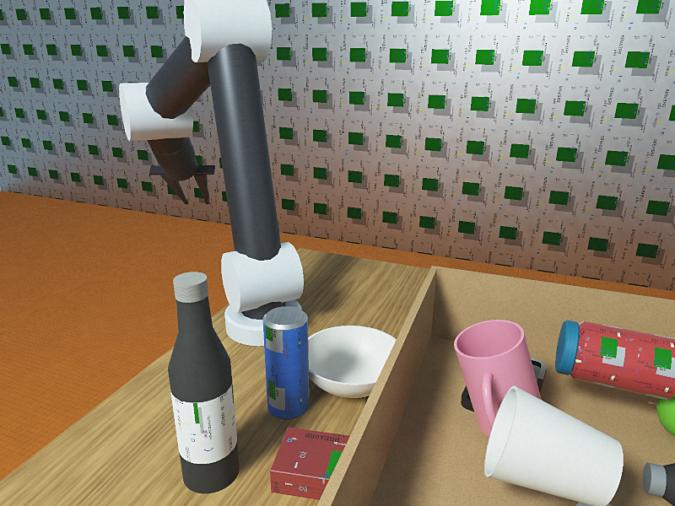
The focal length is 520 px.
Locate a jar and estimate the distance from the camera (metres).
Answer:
[617, 358], 0.576 metres

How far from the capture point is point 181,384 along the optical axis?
48.4cm

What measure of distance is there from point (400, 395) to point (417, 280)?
43.1cm

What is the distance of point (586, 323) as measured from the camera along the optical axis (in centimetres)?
60.9

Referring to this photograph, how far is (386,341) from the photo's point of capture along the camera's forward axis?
737 millimetres

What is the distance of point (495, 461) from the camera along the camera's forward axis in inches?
19.84

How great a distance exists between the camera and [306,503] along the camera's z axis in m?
0.522

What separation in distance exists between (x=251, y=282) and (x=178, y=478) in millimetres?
287

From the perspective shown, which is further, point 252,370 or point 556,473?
point 252,370

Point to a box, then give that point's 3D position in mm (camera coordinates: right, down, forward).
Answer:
[305,462], at (-33, 217, 533)

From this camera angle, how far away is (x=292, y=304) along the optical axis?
84.6 cm

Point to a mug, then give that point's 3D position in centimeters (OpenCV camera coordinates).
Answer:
(494, 367), at (16.5, 12.1, 54.5)

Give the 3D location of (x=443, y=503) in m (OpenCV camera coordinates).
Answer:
(0.107, 0.253, 0.520)

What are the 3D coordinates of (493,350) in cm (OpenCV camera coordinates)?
(18.7, 11.7, 62.1)

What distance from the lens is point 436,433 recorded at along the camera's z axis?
613mm

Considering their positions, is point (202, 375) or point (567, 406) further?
point (567, 406)

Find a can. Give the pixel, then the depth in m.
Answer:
[286,362], 0.602 m

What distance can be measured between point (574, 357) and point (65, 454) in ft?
1.930

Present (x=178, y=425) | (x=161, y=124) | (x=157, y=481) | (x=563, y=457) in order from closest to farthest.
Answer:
1. (x=563, y=457)
2. (x=178, y=425)
3. (x=157, y=481)
4. (x=161, y=124)

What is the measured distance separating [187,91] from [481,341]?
57.3 centimetres

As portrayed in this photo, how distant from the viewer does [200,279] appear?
1.547 ft
